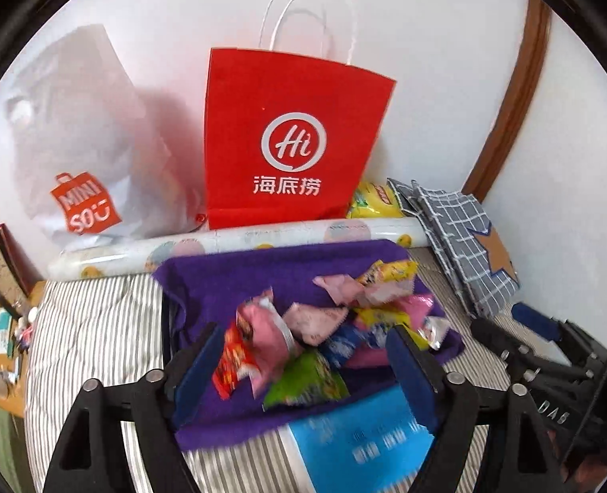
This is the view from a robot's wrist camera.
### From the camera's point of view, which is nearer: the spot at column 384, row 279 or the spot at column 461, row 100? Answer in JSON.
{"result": "spot at column 384, row 279"}

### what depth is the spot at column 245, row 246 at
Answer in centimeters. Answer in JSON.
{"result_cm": 30.9}

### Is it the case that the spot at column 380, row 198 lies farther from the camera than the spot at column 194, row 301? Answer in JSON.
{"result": true}

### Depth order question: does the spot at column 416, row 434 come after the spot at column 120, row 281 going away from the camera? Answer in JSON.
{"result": false}

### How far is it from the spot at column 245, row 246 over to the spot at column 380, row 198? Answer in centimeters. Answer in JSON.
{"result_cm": 29.4}

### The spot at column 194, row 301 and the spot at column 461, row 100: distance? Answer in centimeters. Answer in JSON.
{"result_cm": 65.4}

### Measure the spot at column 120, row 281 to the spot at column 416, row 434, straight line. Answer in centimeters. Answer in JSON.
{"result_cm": 39.1}

